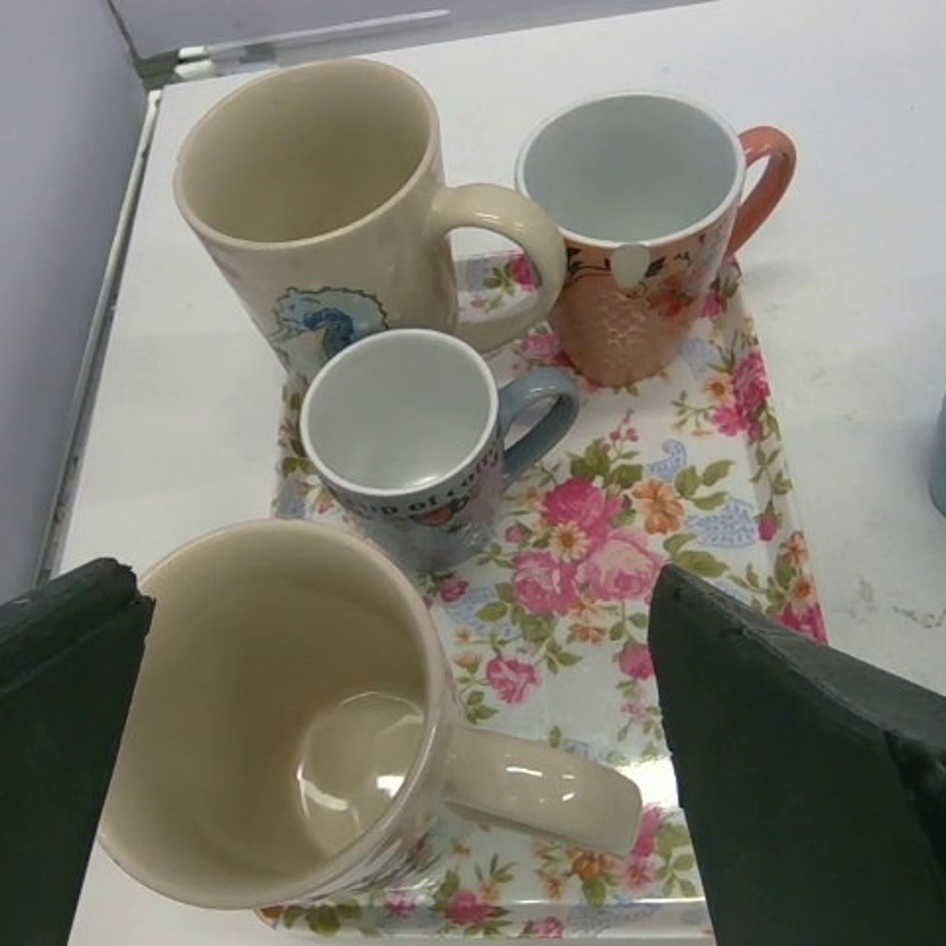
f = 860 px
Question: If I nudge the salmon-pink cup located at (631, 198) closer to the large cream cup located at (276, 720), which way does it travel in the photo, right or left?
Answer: left

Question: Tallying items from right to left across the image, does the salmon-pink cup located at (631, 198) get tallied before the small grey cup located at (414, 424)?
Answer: yes

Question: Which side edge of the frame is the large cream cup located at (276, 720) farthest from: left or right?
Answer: right

